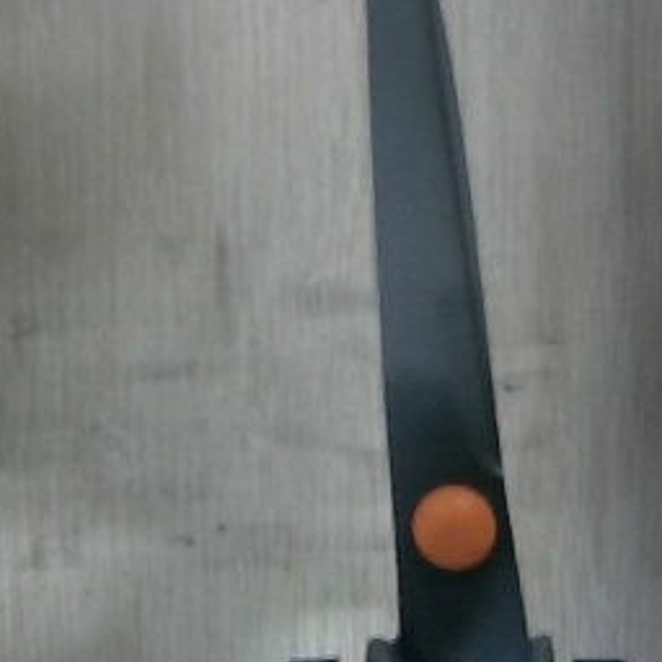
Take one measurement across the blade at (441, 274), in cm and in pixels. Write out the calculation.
True size ~ 1.2 cm
Edge pixels: (379, 279), (477, 272)
Size in the image = sqrt((477 - 379)**2 + (279 - 272)**2) = 98 px
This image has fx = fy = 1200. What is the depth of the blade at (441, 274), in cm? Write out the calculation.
Depth = focal length * true size / size in the image = 1200 * 1.2 / 98 = 14.7 cm
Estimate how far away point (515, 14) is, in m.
0.207
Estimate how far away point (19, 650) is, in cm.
19.5
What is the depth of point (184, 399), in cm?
19.9
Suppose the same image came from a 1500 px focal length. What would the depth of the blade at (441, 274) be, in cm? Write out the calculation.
Depth = focal length * true size / size in the image = 1500 * 1.2 / 98 = 18.4 cm
